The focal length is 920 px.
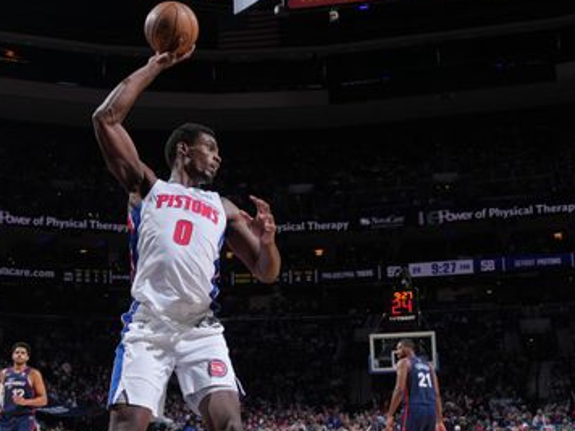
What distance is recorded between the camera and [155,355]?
12.7 ft

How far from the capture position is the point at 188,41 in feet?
13.9

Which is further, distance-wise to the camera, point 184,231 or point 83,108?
point 83,108

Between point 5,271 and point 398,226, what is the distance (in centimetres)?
1418

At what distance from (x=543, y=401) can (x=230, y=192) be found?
1343 centimetres

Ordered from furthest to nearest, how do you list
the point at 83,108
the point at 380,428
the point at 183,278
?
the point at 83,108 → the point at 380,428 → the point at 183,278

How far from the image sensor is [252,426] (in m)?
28.2

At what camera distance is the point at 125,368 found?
3788 millimetres

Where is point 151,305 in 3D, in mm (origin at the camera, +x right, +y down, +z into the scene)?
(-588, 390, 3894)

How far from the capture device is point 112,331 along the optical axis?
3423 centimetres

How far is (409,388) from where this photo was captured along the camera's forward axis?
11.0 m

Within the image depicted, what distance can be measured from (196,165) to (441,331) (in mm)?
31163

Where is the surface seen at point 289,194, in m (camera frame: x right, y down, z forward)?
(0.05, -0.81, 36.10)

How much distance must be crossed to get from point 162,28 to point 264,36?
30.6 metres

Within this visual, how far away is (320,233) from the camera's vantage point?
1351 inches

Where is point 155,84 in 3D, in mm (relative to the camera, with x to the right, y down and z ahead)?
(-5011, -4958, 34627)

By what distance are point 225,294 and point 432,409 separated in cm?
2550

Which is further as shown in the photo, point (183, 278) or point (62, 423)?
point (62, 423)

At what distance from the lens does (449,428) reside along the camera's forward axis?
85.2 feet

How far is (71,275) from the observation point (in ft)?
107

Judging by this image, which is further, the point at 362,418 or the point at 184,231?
the point at 362,418

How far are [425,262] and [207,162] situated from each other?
101 feet

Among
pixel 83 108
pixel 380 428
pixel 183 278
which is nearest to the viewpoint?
pixel 183 278
